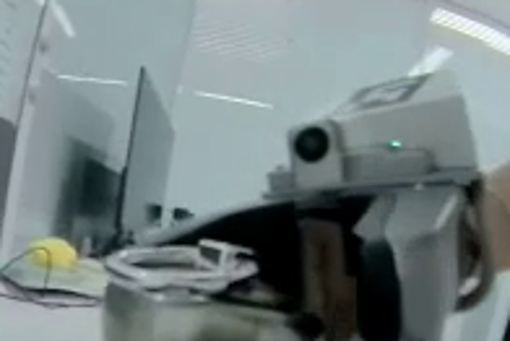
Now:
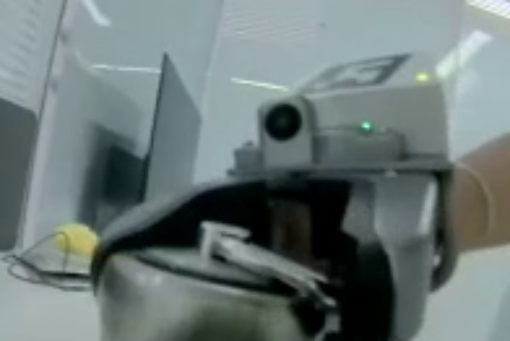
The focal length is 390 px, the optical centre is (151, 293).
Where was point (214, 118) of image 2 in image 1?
[185, 132]
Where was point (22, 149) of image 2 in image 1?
out of view
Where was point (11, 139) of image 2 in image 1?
out of view
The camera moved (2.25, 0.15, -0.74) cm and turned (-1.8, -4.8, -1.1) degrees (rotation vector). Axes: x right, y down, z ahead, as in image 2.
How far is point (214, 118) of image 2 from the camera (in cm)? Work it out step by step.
Same point in image 1: (185, 132)
Lens distortion: too large to triangulate
Estimated depth ≈ 180.4 cm
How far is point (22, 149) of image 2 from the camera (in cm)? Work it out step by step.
Same point in image 1: out of view, so can't triangulate
Estimated depth ≈ 58.9 cm
